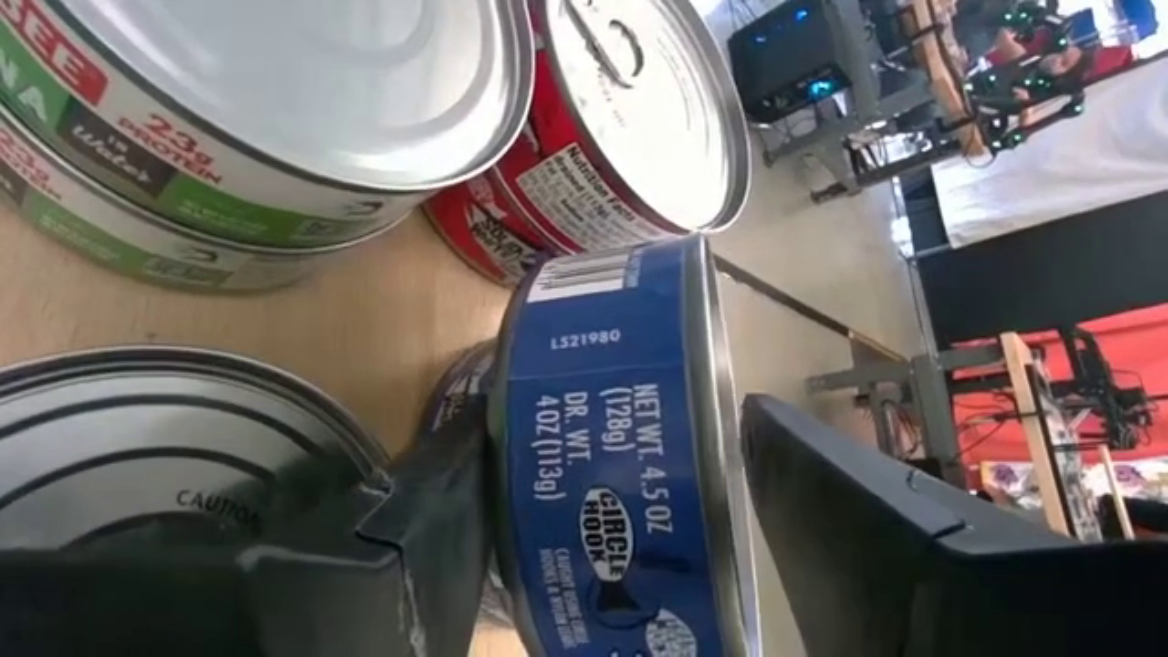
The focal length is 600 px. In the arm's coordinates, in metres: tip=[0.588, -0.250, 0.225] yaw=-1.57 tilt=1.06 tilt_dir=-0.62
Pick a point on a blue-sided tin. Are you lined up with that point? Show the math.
Blue-sided tin: at (612, 477)
Spot straight below the gripper: (620, 430)
Offset right in the picture ≈ -0.020 m
Offset up in the picture ≈ -0.013 m
Picture right, in the arm's axes = (cos(yaw), sin(yaw)) = (cos(-1.57), sin(-1.57)) = (0.001, -1.000)
Picture up, in the arm's axes = (-sin(yaw), cos(yaw)) = (1.000, 0.001)
Move = offset right · picture right + offset up · picture up = -0.020 · (0.001, -1.000) + (-0.013) · (1.000, 0.001) = (-0.013, 0.020) m
Goal = tip + move = (0.588, -0.250) + (-0.013, 0.020) = (0.575, -0.230) m
Distance to move = √((-0.013)² + 0.020²) = 0.024 m
Lined up (within 0.02 m)? 0.024 ≥ 0.02, so no
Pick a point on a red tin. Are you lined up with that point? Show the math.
Red tin: at (628, 119)
Spot straight below the gripper: (620, 430)
Offset right in the picture ≈ 0.006 m
Offset up in the picture ≈ 0.081 m
Picture right, in the arm's axes = (cos(yaw), sin(yaw)) = (cos(-1.57), sin(-1.57)) = (0.001, -1.000)
Picture up, in the arm's axes = (-sin(yaw), cos(yaw)) = (1.000, 0.001)
Move = offset right · picture right + offset up · picture up = 0.006 · (0.001, -1.000) + 0.081 · (1.000, 0.001) = (0.081, -0.006) m
Goal = tip + move = (0.588, -0.250) + (0.081, -0.006) = (0.669, -0.256) m
Distance to move = √(0.081² + (-0.006)²) = 0.081 m
Lined up (within 0.02 m)? 0.081 ≥ 0.02, so no
